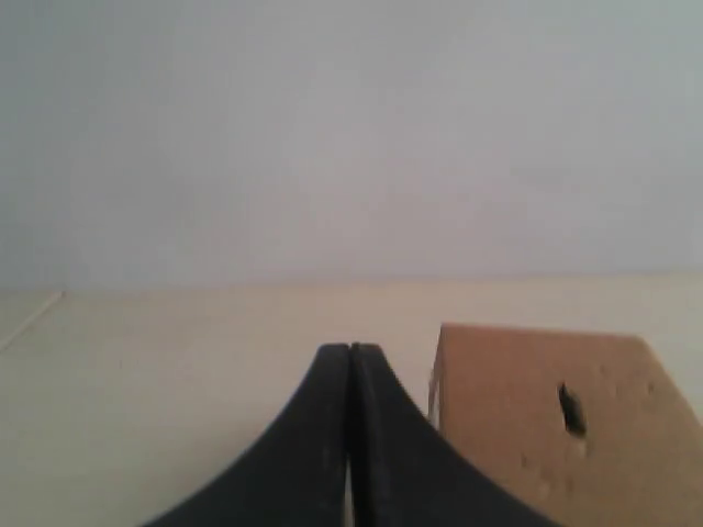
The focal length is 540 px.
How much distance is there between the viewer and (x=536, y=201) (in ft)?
2.232

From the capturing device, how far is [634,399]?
306 mm

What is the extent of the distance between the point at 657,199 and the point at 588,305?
0.168 meters

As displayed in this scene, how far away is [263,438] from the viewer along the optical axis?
0.257 feet

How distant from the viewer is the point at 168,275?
704 mm

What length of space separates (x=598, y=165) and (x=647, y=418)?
44.3cm

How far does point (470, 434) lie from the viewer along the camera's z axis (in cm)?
28.1

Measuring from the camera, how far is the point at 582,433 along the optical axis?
0.280 m

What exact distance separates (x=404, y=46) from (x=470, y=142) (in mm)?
136

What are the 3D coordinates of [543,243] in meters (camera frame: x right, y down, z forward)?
(0.251, 0.005, 0.703)

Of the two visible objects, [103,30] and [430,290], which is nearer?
[103,30]

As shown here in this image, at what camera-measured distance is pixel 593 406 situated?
30.0 cm

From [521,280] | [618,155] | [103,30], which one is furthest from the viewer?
[521,280]

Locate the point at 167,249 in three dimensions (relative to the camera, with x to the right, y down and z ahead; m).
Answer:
(-0.232, 0.014, 0.690)

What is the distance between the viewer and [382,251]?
0.701 m

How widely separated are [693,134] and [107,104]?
0.686 meters

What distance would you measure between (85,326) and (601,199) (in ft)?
2.104

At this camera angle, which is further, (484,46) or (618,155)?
(618,155)

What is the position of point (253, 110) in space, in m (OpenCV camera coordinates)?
(-0.111, -0.149, 0.626)

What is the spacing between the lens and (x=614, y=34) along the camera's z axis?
60.8cm

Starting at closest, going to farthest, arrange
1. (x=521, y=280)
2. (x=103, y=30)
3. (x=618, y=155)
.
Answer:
(x=103, y=30) → (x=618, y=155) → (x=521, y=280)

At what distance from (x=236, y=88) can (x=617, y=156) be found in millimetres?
461
